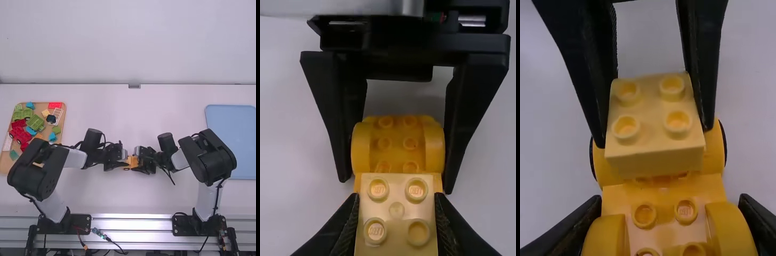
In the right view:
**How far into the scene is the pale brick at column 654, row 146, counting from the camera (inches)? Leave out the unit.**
2.7

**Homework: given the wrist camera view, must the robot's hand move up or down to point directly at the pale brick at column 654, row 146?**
up

